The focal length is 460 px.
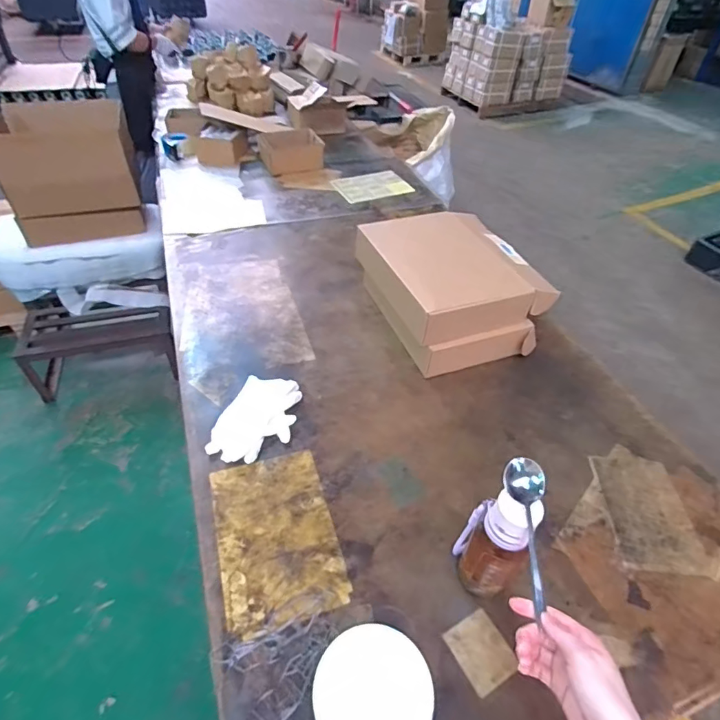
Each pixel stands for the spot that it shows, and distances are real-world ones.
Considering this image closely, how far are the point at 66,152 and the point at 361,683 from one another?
1705mm

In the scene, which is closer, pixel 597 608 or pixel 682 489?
pixel 597 608

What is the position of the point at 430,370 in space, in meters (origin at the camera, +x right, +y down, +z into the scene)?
(0.149, 0.023, 0.969)

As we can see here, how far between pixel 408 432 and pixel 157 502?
3.650 feet

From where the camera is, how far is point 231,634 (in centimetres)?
62.4

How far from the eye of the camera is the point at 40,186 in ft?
5.007

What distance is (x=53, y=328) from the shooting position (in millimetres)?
1945

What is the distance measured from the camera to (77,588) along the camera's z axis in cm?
137.1

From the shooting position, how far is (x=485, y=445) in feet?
2.849

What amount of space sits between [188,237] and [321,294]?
46.7cm

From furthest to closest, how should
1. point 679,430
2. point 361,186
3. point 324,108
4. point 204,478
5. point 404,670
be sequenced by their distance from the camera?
point 679,430, point 324,108, point 361,186, point 204,478, point 404,670

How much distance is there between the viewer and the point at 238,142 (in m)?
1.679

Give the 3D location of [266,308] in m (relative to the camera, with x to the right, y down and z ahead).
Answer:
(-0.227, -0.125, 1.120)

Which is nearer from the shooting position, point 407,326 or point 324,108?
point 407,326

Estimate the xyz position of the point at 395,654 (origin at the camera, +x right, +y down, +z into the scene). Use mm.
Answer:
(43, 358, 558)

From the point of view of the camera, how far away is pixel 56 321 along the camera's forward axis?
1928 millimetres

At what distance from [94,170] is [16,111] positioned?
9.68 inches

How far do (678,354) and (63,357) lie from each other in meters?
2.799

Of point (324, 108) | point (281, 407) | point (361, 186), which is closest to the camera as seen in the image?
point (281, 407)

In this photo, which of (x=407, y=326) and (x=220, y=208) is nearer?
(x=407, y=326)

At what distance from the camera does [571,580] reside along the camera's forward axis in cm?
69.2

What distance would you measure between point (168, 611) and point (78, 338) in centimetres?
115.1

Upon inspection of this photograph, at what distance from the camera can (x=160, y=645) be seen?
128.1 cm
